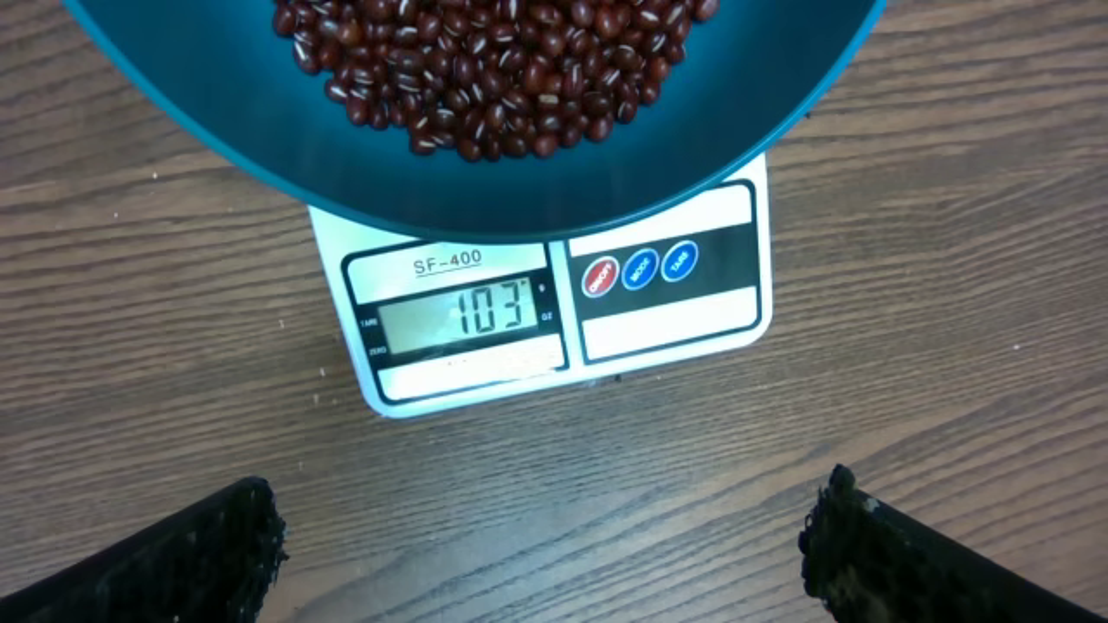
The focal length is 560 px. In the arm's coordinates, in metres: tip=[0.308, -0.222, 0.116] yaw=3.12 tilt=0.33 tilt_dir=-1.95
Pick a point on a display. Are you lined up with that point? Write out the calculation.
Display: pixel (452, 317)
Where the gripper would land: (518, 361)
Offset right in the picture ≈ -0.023 m
Offset up in the picture ≈ 0.016 m
Picture right, in the arm's axes = (cos(yaw), sin(yaw)) = (cos(3.12), sin(3.12)) = (-1.000, 0.022)
Picture up, in the arm's axes = (-sin(yaw), cos(yaw)) = (-0.022, -1.000)
Move = offset right × picture right + offset up × picture up = -0.023 × (-1.000, 0.022) + 0.016 × (-0.022, -1.000) = (0.023, -0.017) m
New position = tip + move = (0.308, -0.222) + (0.023, -0.017) = (0.331, -0.239) m
Distance to move = √(0.023² + (-0.017)²) = 0.029 m
Lined up (within 0.02 m)? 0.029 ≥ 0.02, so no
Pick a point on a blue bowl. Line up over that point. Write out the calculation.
Blue bowl: pixel (198, 49)
Where the gripper would land: (518, 361)
Offset right in the picture ≈ -0.071 m
Offset up in the picture ≈ 0.083 m
Picture right, in the arm's axes = (cos(yaw), sin(yaw)) = (cos(3.12), sin(3.12)) = (-1.000, 0.022)
Picture up, in the arm's axes = (-sin(yaw), cos(yaw)) = (-0.022, -1.000)
Move = offset right × picture right + offset up × picture up = -0.071 × (-1.000, 0.022) + 0.083 × (-0.022, -1.000) = (0.069, -0.085) m
New position = tip + move = (0.308, -0.222) + (0.069, -0.085) = (0.377, -0.307) m
Distance to move = √(0.069² + (-0.085)²) = 0.109 m
Lined up already (within 0.02 m)? 0.109 ≥ 0.02, so no
